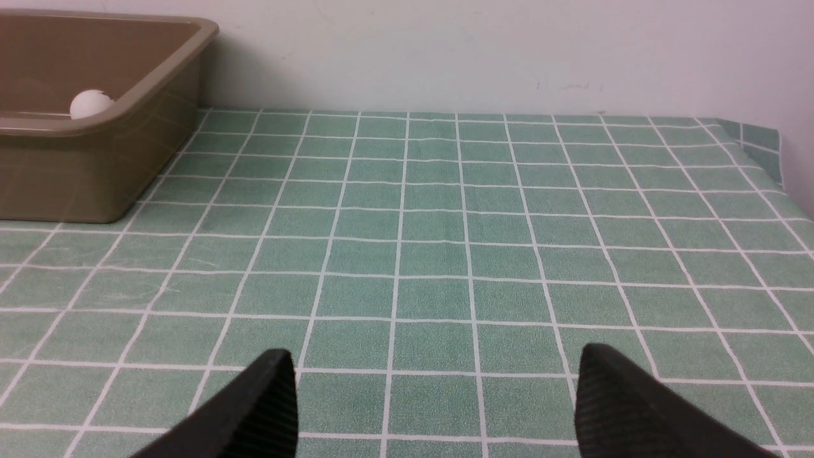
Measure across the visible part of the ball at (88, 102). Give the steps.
Physical span ~ 3.4 cm
Opposite edges: (70, 109), (108, 96)
Apparent span = sqrt((108 - 70)**2 + (109 - 96)**2) = 40 px
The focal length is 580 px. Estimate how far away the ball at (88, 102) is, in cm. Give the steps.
Depth = focal length * physical span / apparent span = 580 * 3.4 / 40 = 49.3 cm
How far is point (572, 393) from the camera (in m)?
0.301
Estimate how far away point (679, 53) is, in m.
0.542
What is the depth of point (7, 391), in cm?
29.4
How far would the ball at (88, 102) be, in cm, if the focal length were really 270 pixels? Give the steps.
Depth = focal length * physical span / apparent span = 270 * 3.4 / 40 = 22.9 cm
